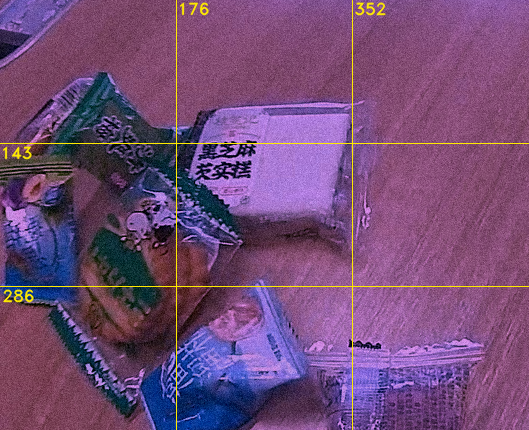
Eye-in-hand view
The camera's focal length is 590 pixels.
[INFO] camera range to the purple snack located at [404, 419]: 12.9 cm
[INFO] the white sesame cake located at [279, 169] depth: 23.0 cm
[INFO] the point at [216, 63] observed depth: 31.0 cm
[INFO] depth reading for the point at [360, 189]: 22.4 cm
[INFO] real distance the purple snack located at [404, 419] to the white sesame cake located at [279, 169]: 12.3 cm
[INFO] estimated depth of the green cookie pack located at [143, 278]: 20.7 cm
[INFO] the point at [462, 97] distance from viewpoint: 25.7 cm
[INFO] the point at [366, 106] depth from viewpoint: 24.3 cm
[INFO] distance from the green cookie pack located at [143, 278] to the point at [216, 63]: 14.7 cm
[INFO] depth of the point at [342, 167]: 22.5 cm
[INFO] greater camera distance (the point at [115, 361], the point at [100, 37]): the point at [100, 37]
